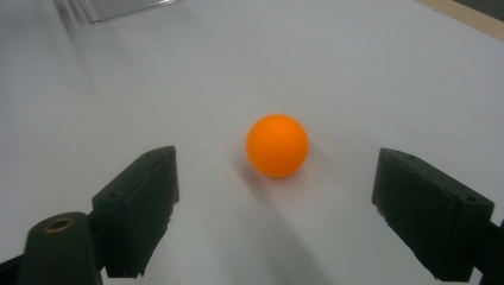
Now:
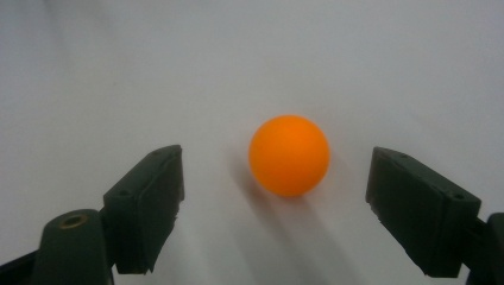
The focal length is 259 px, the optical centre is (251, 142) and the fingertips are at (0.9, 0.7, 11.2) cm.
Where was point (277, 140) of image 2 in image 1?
[268, 132]
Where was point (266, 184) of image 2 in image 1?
[261, 168]
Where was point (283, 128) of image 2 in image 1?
[272, 124]
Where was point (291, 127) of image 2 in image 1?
[278, 123]
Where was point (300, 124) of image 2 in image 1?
[284, 120]
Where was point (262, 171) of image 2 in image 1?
[257, 157]
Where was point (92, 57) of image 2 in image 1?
[111, 80]
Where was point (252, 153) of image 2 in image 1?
[248, 146]
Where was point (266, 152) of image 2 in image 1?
[260, 142]
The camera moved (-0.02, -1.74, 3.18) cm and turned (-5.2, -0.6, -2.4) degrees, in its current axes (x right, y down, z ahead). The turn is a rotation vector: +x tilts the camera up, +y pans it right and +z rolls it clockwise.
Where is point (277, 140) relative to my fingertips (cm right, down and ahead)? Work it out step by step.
Match in image 1: (268, 132)
Lens distortion: small
Without the rotation = (268, 132) rotated by (5.2, 0.6, 2.4) degrees = (272, 109)
Parallax in y = 109 - 140 = -31 px
Pixels from centre = 109 - 142 = -33 px
Depth = (focal length * move down - pixels from centre * move ahead) / parallax = (259 * (-1.74) - (-33) * 3.18) / (-31) = (-450.66 - (-104.94)) / (-31) = -345.72 / (-31) = 11.2 cm
Right of the camera = (x - centre x) * depth / focal length = (277 - 251) * 11.2 / 259 = 1.1 cm
Down from the camera = (y - centre y) * depth / focal length = (140 - 142) * 11.2 / 259 = -0.1 cm
Offset = (right, down, depth) - fingertips = (1.1, -0.1, 11.2) - (0.9, 0.7, 11.2) = (0.2, -0.8, 0.0) cm
If I closed now, would that point be between the fingertips? yes
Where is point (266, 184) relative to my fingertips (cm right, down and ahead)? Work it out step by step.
Match in image 1: (261, 168)
Lens distortion: small
Without the rotation = (261, 168) rotated by (5.2, 0.6, 2.4) degrees = (263, 145)
Parallax in y = 145 - 184 = -39 px
Pixels from centre = 145 - 142 = 3 px
Depth = (focal length * move down - pixels from centre * move ahead) / parallax = (259 * (-1.74) - 3 * 3.18) / (-39) = (-450.66 - 9.54) / (-39) = -460.2 / (-39) = 11.8 cm
Right of the camera = (x - centre x) * depth / focal length = (266 - 251) * 11.8 / 259 = 0.7 cm
Down from the camera = (y - centre y) * depth / focal length = (184 - 142) * 11.8 / 259 = 1.9 cm
Offset = (right, down, depth) - fingertips = (0.7, 1.9, 11.8) - (0.9, 0.7, 11.2) = (-0.2, 1.2, 0.6) cm
If I closed now, would that point be between the fingertips? maybe
